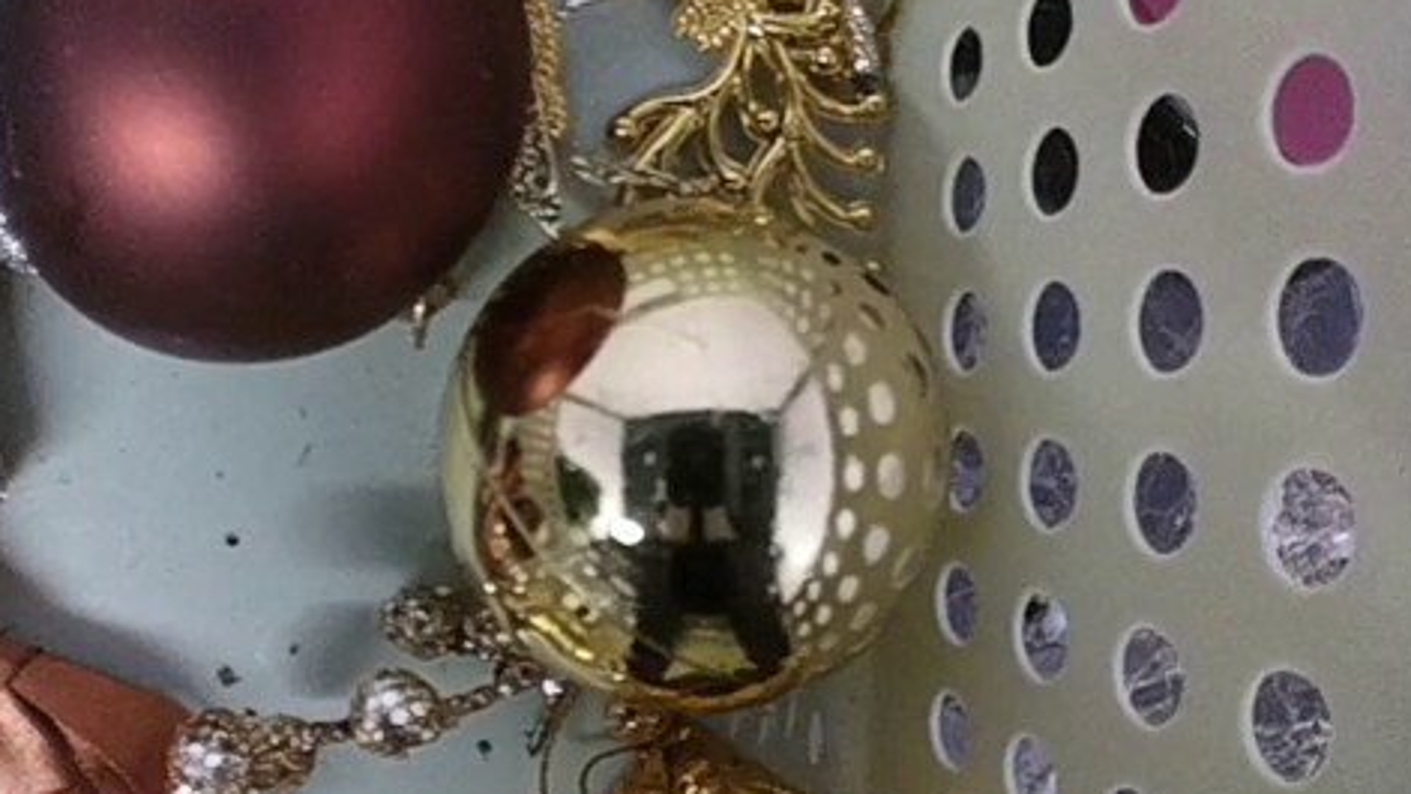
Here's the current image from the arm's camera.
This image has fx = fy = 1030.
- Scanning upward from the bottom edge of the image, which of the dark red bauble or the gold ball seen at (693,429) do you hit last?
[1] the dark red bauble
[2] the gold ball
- [1]
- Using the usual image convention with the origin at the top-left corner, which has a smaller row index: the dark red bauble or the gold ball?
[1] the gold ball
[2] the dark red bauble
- [2]
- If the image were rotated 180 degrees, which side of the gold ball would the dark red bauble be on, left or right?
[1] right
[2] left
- [1]
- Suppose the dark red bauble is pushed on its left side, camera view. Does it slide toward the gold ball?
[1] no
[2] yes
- [2]
